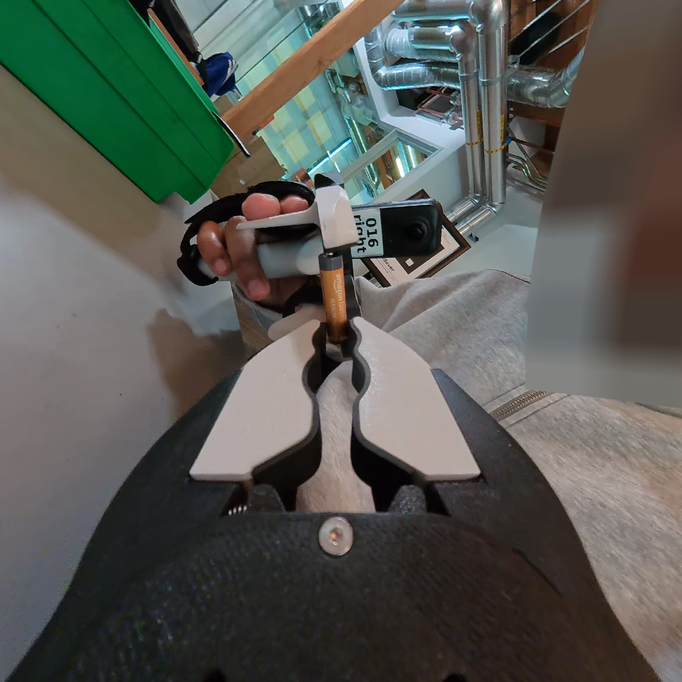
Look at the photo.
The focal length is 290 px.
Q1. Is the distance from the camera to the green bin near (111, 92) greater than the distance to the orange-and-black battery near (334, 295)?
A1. yes

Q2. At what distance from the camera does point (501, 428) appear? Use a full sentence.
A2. The z-distance from the camera to point (501, 428) is 7.5 cm.

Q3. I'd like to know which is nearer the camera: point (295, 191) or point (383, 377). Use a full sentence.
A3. Depth-wise, of point (295, 191) and point (383, 377), the nearer is point (383, 377).

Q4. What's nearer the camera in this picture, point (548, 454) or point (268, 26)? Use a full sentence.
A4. Measured from the camera, the closer of point (548, 454) and point (268, 26) is point (548, 454).

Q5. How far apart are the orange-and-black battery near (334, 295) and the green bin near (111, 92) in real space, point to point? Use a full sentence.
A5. The estimated distance from the green bin near (111, 92) to the orange-and-black battery near (334, 295) is 27.6 cm.

